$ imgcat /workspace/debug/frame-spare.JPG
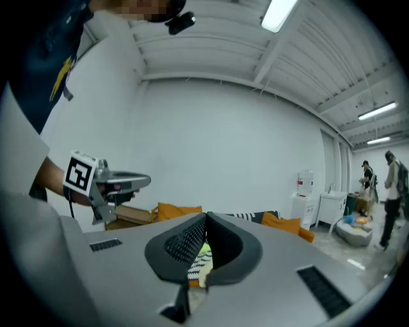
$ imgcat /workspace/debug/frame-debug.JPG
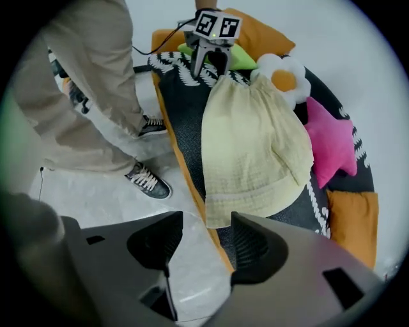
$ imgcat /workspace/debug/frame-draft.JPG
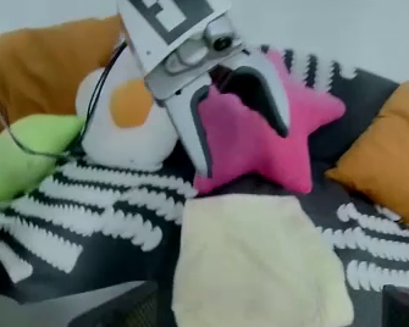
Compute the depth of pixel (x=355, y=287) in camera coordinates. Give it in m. Depth: 0.16 metres.
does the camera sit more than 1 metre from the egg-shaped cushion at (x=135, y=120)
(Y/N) N.
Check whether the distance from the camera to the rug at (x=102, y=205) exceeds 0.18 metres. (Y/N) Y.
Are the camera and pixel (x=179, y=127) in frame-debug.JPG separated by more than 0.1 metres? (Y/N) Y.
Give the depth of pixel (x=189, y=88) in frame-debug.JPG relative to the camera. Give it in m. It's roughly 0.23 metres from the lens.
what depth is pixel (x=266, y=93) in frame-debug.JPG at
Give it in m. 0.31 metres.
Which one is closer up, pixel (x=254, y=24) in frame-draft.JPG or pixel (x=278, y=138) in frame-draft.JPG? Pixel (x=278, y=138) in frame-draft.JPG, I think.
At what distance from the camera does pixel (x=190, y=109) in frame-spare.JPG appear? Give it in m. Estimated at 1.26 metres.
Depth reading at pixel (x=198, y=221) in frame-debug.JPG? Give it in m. Around 0.48 metres.
